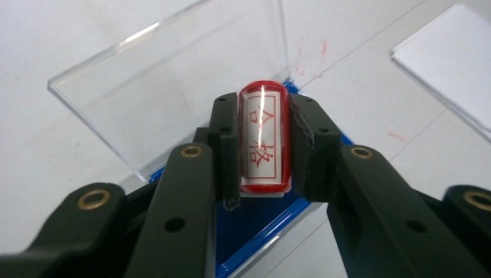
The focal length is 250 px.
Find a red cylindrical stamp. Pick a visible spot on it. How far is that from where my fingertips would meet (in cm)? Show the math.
Where the fingertips would meet: pixel (256, 128), depth ≈ 10.8 cm
Red cylindrical stamp: pixel (263, 96), depth ≈ 10.8 cm
Ahead = object depth - fingertip depth = 10.8 - 10.8 = 0.0 cm
Right of the fingertips ≈ 0.3 cm
Down from the fingertips ≈ -1.4 cm
Distance = sqrt(ahead^2 + right^2 + down^2) = sqrt(0.0^2 + 0.3^2 + (-1.4)^2) = 1.4 cm
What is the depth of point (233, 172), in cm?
8.8
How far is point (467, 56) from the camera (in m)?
0.231
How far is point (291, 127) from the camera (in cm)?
10.9
